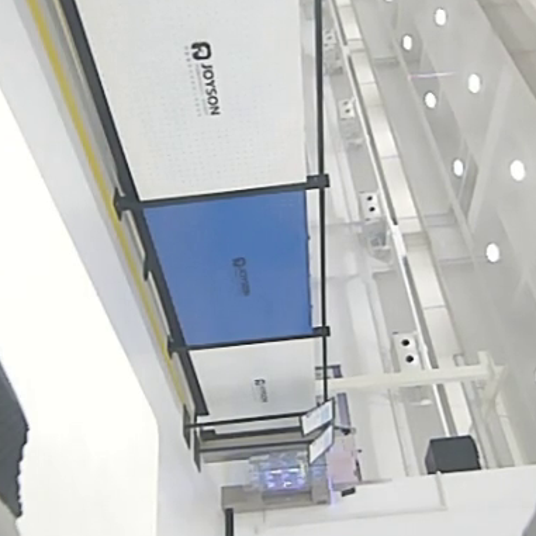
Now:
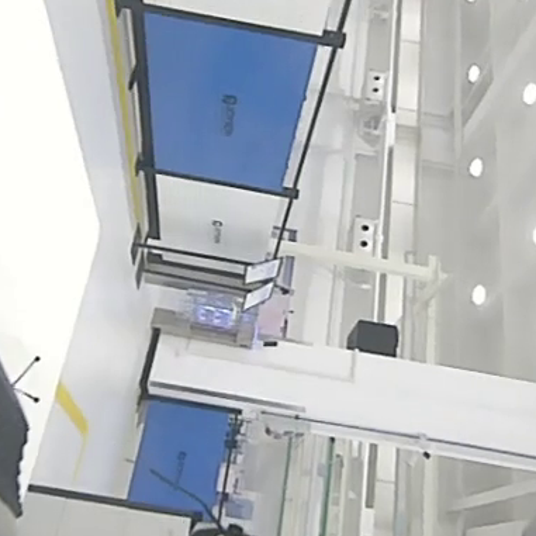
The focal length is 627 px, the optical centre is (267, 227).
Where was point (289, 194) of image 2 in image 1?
[320, 333]
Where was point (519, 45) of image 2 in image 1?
[491, 131]
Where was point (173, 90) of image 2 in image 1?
[186, 269]
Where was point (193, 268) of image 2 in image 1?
[249, 434]
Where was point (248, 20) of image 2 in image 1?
[238, 187]
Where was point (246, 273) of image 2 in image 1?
[302, 424]
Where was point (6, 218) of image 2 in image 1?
[81, 441]
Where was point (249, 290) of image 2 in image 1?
[310, 441]
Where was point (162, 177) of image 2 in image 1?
[196, 353]
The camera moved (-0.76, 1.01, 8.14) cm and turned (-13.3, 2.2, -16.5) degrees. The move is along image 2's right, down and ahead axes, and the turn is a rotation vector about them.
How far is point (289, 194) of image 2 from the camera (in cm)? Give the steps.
Match in image 1: (320, 333)
Lens distortion: small
With the camera's turn undone = (320, 333) rotated by (13.3, -2.2, 16.5) degrees = (284, 195)
Parallax in x = 284 - 289 = -5 px, too small to triangulate
Depth ≈ 372.1 cm
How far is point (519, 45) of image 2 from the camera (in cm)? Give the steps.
Match in image 1: (491, 131)
Lens distortion: small
With the camera's turn undone = (491, 131) rotated by (13.3, -2.2, 16.5) degrees = (515, 47)
Parallax in x = 515 - 519 = -4 px, too small to triangulate
Depth ≈ 556.4 cm
